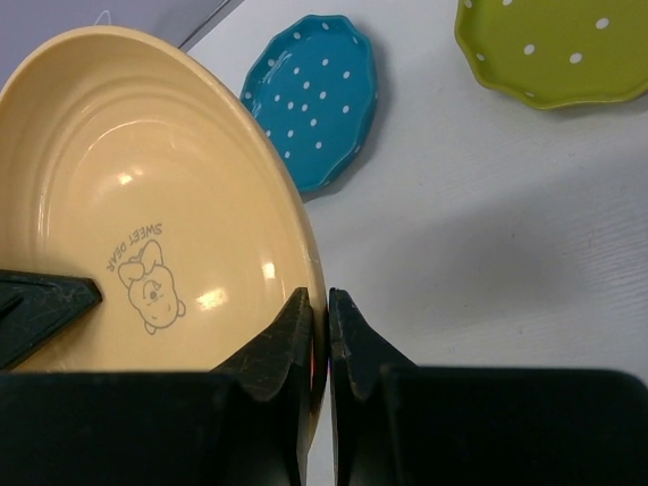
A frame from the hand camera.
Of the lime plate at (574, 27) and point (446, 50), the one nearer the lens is the lime plate at (574, 27).
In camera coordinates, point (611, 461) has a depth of 29 mm.
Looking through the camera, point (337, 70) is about 446 mm away.
